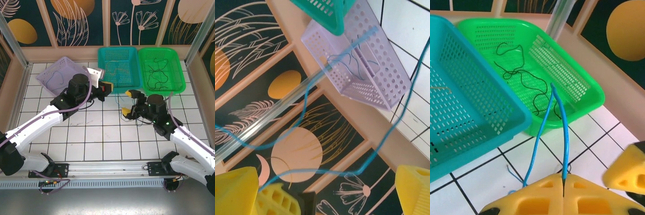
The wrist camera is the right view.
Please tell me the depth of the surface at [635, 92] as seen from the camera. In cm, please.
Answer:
about 64.9 cm
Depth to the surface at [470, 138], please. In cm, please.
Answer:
about 43.4 cm
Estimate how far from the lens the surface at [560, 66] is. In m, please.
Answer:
about 0.631 m
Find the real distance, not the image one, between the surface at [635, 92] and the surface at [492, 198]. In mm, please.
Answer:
about 528 mm
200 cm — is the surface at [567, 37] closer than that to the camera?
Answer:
yes
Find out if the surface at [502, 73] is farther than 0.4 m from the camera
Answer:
yes
